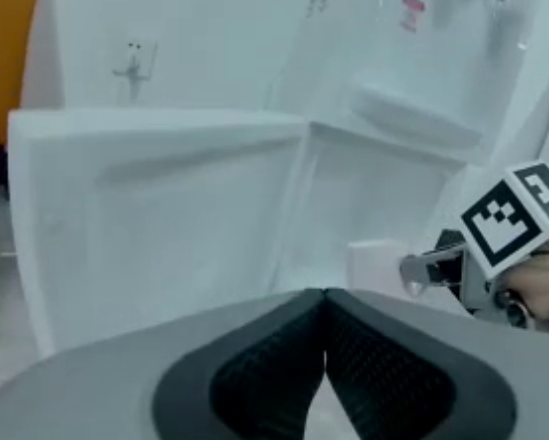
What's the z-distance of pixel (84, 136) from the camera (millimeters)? 122 mm.
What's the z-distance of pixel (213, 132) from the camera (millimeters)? 200 mm.
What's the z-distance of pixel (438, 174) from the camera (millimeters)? 428 mm.
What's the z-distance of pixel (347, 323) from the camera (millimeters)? 98 mm.
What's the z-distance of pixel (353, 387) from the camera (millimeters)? 96 mm.
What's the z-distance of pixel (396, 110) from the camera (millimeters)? 304 mm.
